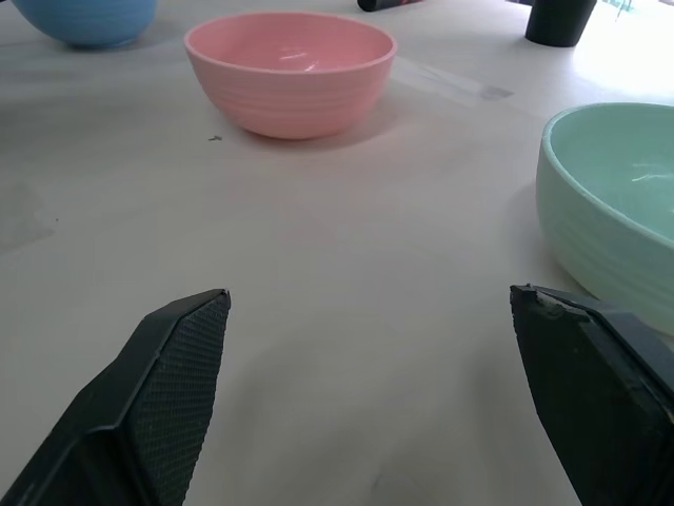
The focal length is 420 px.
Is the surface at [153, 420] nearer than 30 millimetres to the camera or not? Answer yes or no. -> No.
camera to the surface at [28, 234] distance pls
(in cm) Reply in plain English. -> The camera sees the surface at [28, 234] at a depth of 18.4 centimetres.
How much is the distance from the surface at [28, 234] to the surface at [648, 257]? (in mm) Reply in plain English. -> The surface at [648, 257] lies at a distance from the surface at [28, 234] of about 240 millimetres.
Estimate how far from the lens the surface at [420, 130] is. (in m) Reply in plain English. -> From the viewpoint of this photo, the surface at [420, 130] is 0.271 metres away.
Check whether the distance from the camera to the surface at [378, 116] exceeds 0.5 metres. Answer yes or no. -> No.
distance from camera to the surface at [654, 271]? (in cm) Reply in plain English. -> The surface at [654, 271] sits 12.6 centimetres from the camera.
